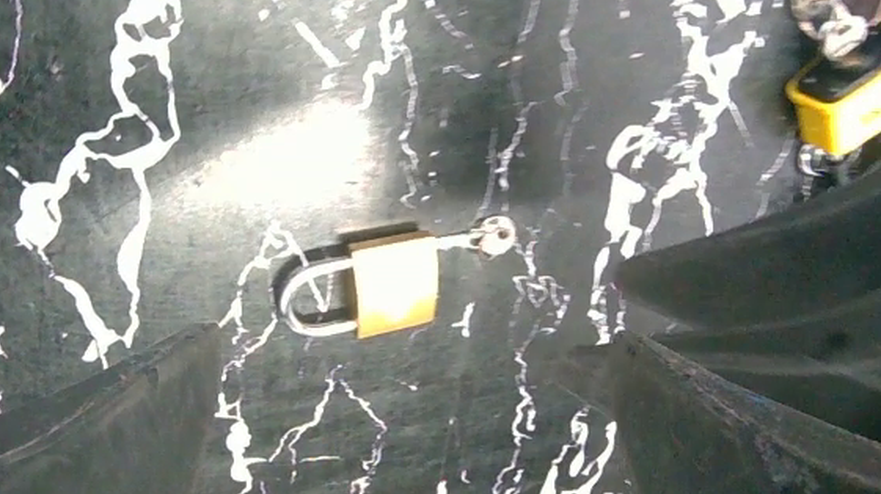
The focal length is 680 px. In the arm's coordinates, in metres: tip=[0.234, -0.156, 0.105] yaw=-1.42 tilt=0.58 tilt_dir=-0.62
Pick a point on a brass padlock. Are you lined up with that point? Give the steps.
Brass padlock: at (391, 262)
Where the gripper would land: (295, 194)
Offset right in the picture ≈ 0.030 m
Offset up in the picture ≈ -0.027 m
Picture right, in the arm's axes = (cos(yaw), sin(yaw)) = (cos(-1.42), sin(-1.42)) = (0.150, -0.989)
Picture up, in the arm's axes = (-sin(yaw), cos(yaw)) = (0.989, 0.150)
Move = offset right * picture right + offset up * picture up = 0.030 * (0.150, -0.989) + (-0.027) * (0.989, 0.150) = (-0.022, -0.034) m
New position = tip + move = (0.234, -0.156) + (-0.022, -0.034) = (0.212, -0.190) m
Length of the move = sqrt((-0.022)^2 + (-0.034)^2) = 0.040 m
Lined up (within 0.02 m)? 0.040 >= 0.02, so no
